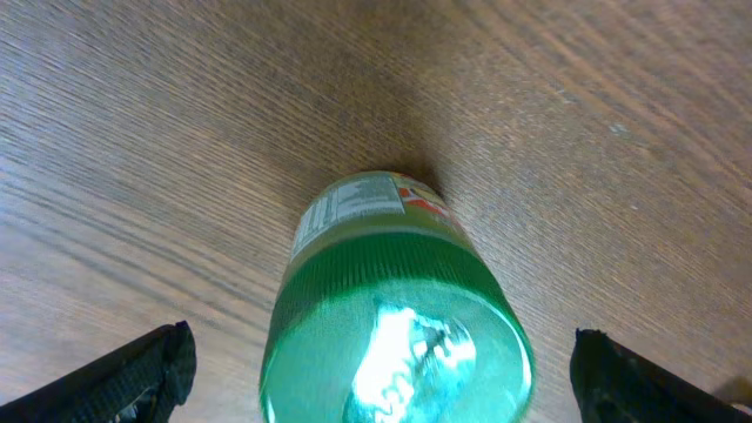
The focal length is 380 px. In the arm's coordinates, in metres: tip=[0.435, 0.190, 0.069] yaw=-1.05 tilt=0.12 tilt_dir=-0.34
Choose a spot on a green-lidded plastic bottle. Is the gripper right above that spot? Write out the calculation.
Green-lidded plastic bottle: at (397, 346)
Spot straight below the gripper: (371, 350)
Offset right in the image ≈ 0.006 m
Offset up in the image ≈ 0.004 m
Image right, in the arm's axes = (cos(yaw), sin(yaw)) = (cos(-1.05), sin(-1.05)) = (0.498, -0.867)
Image up, in the arm's axes = (-sin(yaw), cos(yaw)) = (0.867, 0.498)
Move = offset right × image right + offset up × image up = 0.006 × (0.498, -0.867) + 0.004 × (0.867, 0.498) = (0.006, -0.003) m
Goal = tip + move = (0.435, 0.190) + (0.006, -0.003) = (0.441, 0.187) m
Length of the move = √(0.006² + (-0.003)²) = 0.007 m
Lined up (within 0.02 m)? 0.007 < 0.02, so yes
